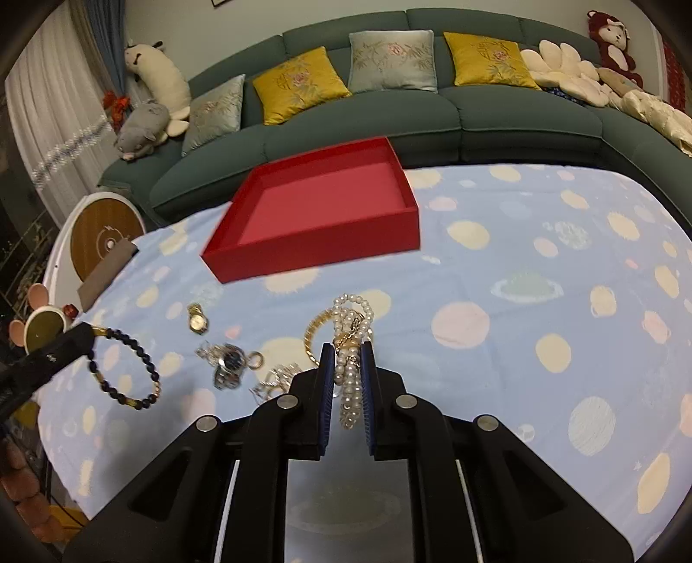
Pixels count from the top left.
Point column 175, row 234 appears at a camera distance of 17.2 inches.
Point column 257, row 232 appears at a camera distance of 14.4 inches.
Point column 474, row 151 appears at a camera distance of 32.0 inches.
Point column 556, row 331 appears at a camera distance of 6.5 inches.
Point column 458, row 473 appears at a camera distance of 1.8 inches.
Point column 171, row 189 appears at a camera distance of 38.6 inches.
